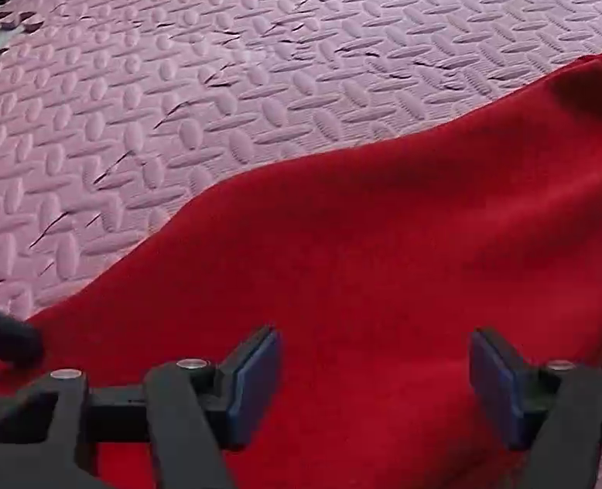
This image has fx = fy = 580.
Question: Need to know the nearer one: point (143, 43) or point (5, 473).
Answer: Point (5, 473).

Question: How far from the camera would you say point (310, 463) is? In meters, please.
Answer: Around 0.167 m.

Question: Next: point (442, 334) or point (524, 66), which is closer to the camera?
Answer: Point (442, 334).

Question: How far does point (371, 305) lie from the point of view of this shot? In meters, please.
Answer: Around 0.215 m.

Question: What's the range from the camera to point (337, 299)? In meters, please.
Answer: Around 0.217 m.

Question: How far apart are point (371, 305) and point (442, 334) in real space, point to point? In meters, please.
Answer: Around 0.030 m.

